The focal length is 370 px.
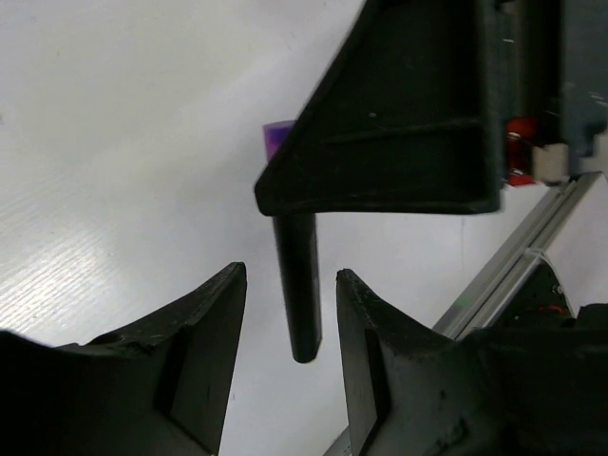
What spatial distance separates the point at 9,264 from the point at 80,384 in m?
0.262

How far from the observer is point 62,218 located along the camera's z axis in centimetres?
26.2

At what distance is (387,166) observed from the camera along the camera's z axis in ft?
0.385

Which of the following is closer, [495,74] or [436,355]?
[436,355]

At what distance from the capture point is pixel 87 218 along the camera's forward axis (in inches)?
10.58

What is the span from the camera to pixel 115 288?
27.5 centimetres

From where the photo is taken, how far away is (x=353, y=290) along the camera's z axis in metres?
0.111

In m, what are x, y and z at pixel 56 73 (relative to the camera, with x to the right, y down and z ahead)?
(-0.175, -0.112, 0.261)

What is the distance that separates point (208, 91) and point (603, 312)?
0.424 metres

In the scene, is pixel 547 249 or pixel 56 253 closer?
pixel 56 253

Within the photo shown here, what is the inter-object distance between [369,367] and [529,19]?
0.091 meters

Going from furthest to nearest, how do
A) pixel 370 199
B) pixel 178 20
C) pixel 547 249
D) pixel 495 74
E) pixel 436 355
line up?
pixel 547 249, pixel 178 20, pixel 370 199, pixel 495 74, pixel 436 355

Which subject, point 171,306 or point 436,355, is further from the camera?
point 171,306

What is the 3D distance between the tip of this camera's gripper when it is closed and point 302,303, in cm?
2.0

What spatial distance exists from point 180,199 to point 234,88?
107 millimetres

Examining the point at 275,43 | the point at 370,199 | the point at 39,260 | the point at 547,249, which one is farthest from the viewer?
the point at 547,249

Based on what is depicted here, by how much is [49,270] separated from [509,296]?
1.577 feet

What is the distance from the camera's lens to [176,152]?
297 mm

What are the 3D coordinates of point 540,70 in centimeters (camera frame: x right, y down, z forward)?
(6.0, -4.1, 9.4)

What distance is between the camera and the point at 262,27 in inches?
13.02

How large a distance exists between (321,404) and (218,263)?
167 millimetres

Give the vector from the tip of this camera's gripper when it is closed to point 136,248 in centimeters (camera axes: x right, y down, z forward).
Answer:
(-12.1, -0.4, 13.3)

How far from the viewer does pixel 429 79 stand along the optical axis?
0.339ft

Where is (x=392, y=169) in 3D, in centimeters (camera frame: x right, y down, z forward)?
(2.8, -1.9, 11.7)

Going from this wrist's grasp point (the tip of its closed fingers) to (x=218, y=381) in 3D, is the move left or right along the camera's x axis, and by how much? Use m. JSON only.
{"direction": "left", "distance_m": 0.019}

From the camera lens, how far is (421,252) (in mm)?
407

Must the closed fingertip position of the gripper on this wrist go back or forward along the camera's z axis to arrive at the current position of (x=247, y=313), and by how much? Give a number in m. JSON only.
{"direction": "forward", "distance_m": 0.170}
